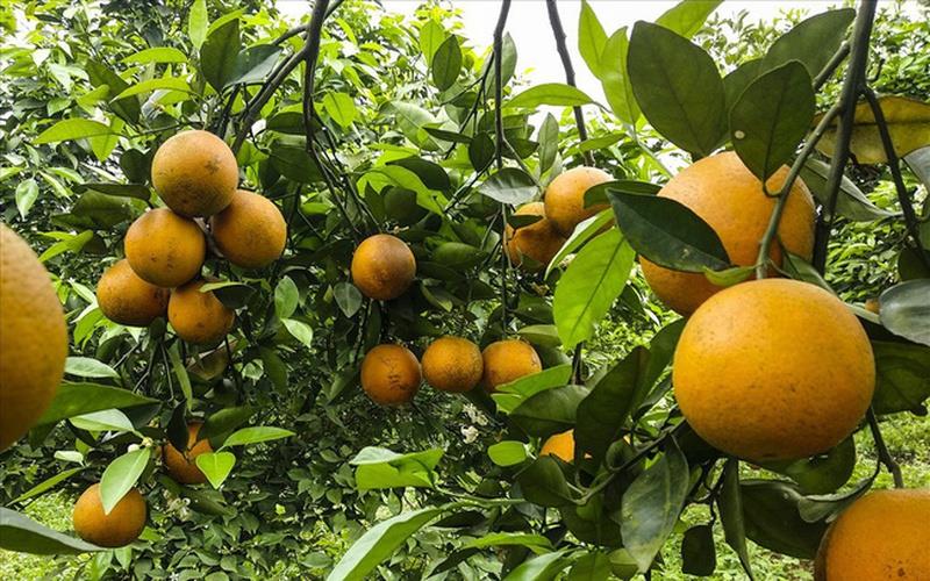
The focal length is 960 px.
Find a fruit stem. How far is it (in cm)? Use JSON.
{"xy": [788, 187], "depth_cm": 38.7}
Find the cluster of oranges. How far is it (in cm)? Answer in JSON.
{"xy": [185, 239], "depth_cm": 68.2}
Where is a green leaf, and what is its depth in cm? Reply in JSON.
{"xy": [677, 88], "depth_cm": 45.0}
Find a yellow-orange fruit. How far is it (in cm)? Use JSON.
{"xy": [774, 370], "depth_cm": 36.2}
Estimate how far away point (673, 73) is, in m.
0.45
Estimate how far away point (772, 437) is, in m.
0.36
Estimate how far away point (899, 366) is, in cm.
44.3
